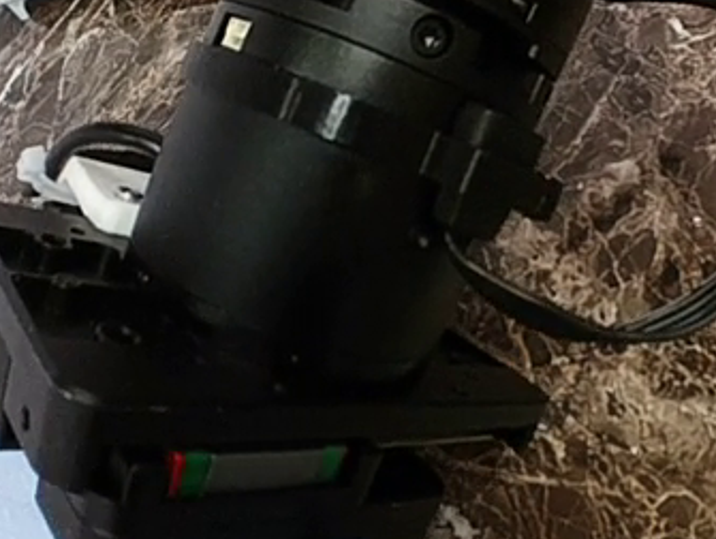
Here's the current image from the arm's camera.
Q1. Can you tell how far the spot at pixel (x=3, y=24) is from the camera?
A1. About 19.4 inches.

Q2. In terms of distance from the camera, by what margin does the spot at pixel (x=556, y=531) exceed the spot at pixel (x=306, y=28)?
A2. About 2.6 inches.

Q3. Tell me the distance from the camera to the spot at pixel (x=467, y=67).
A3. About 3.8 inches.

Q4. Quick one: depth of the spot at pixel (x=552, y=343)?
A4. About 7.2 inches.

